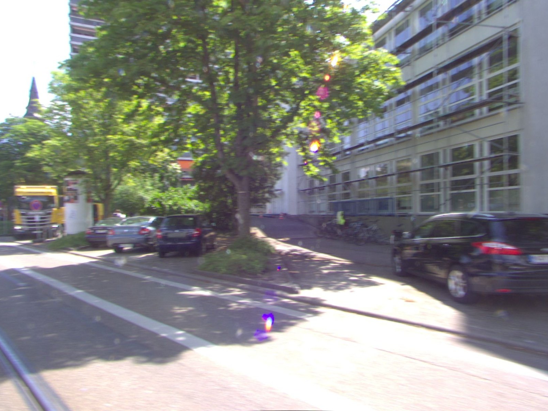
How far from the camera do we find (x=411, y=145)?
1676 centimetres

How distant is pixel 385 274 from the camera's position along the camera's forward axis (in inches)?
332

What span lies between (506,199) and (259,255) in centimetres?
846

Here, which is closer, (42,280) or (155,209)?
(42,280)

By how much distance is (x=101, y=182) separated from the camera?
68.9ft

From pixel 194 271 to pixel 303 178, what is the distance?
2073 cm

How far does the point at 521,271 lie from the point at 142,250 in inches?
533

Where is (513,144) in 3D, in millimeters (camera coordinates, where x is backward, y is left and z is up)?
(-14140, -10388, 2566)

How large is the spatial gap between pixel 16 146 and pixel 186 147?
26.2 metres

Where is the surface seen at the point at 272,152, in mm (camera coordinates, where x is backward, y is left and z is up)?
(-18010, 52, 2698)

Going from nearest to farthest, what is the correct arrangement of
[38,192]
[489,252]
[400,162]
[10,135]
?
1. [489,252]
2. [400,162]
3. [38,192]
4. [10,135]

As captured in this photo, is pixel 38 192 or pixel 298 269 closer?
pixel 298 269

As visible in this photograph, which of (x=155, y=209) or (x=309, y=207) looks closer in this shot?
(x=155, y=209)

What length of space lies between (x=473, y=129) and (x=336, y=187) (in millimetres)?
10906

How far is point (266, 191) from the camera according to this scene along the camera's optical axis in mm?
19739

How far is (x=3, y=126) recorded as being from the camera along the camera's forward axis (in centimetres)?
3215

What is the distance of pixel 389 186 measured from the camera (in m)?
18.5

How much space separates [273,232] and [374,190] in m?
6.58

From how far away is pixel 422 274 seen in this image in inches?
271

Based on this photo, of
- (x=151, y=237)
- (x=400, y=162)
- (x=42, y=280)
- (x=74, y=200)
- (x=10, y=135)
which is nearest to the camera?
(x=42, y=280)

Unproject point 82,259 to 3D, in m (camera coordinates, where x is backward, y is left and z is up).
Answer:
(-12.50, 6.95, -1.88)

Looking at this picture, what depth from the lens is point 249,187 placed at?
40.0 ft

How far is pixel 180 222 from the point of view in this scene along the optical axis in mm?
12340
